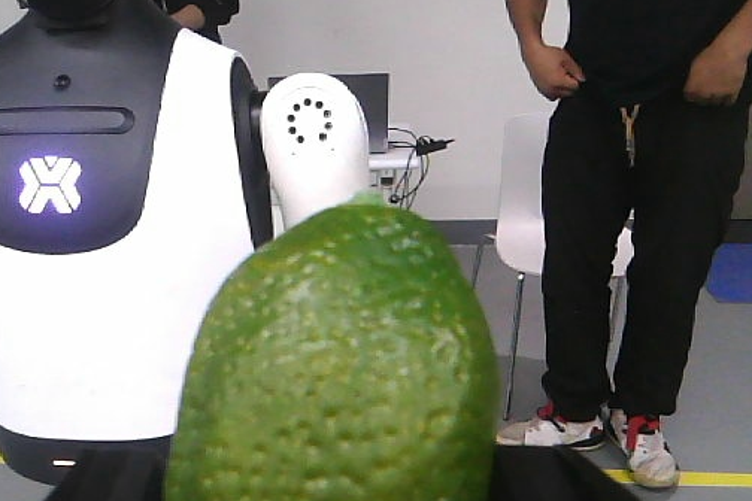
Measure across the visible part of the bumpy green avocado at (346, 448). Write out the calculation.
True size ≈ 4.5 cm
Edges: (178, 425), (490, 469)
Apparent size = √((490 - 178)² + (469 - 425)²) = 315 px
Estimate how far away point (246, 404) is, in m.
0.101
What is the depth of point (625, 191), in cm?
178.5
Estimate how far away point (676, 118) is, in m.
1.608
